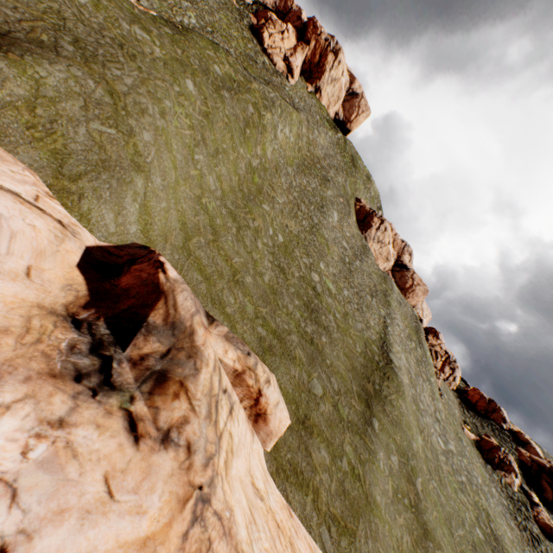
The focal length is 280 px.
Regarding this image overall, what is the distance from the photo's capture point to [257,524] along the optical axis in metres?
8.62

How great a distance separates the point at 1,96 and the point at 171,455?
44.7 ft

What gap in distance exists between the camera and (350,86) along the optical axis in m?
68.9

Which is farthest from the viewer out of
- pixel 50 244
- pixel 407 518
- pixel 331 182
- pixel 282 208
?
pixel 331 182

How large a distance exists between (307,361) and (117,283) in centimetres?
1418

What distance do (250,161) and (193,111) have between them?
8.34 metres

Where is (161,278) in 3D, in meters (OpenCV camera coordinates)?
(-4.26, 0.08, 10.20)

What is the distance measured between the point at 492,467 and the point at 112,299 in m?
56.0

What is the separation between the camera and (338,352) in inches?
960

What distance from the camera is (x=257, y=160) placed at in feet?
96.3

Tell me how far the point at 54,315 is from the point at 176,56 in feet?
71.8

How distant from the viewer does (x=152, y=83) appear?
17.0 m

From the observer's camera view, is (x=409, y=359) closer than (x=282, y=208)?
No

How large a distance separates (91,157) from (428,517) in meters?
30.7

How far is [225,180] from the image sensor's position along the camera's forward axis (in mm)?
23344

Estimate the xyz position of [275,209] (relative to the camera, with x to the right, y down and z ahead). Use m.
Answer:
(-0.14, -7.24, 29.89)

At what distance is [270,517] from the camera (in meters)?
9.63

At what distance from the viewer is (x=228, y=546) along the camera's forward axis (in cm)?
700

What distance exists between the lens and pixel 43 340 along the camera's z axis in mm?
7258

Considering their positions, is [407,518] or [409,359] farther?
[409,359]

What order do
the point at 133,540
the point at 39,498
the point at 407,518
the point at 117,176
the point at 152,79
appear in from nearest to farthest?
the point at 39,498
the point at 133,540
the point at 117,176
the point at 152,79
the point at 407,518

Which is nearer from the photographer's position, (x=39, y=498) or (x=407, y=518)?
(x=39, y=498)

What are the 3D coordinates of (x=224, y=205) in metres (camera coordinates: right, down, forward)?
(-4.17, -5.69, 22.06)
